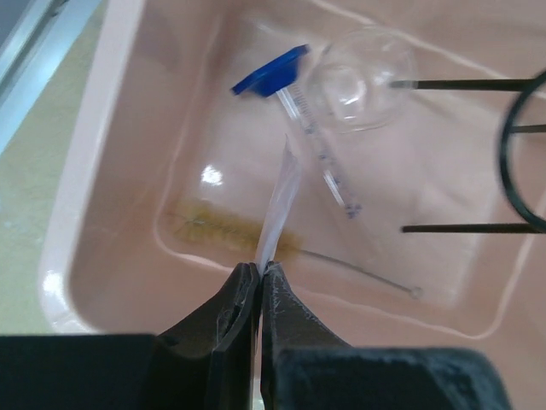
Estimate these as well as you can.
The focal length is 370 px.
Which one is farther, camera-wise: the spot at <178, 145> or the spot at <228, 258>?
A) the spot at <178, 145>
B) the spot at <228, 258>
B
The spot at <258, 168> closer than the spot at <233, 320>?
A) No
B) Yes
A
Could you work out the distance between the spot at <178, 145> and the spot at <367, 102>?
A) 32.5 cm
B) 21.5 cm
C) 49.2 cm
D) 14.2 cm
D
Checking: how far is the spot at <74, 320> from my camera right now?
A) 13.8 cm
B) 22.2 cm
A
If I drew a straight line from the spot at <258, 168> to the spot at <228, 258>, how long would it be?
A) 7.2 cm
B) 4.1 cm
A
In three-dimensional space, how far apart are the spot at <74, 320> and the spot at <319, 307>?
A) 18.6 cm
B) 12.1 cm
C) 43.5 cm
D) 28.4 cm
A
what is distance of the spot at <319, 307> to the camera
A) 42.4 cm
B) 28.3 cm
B
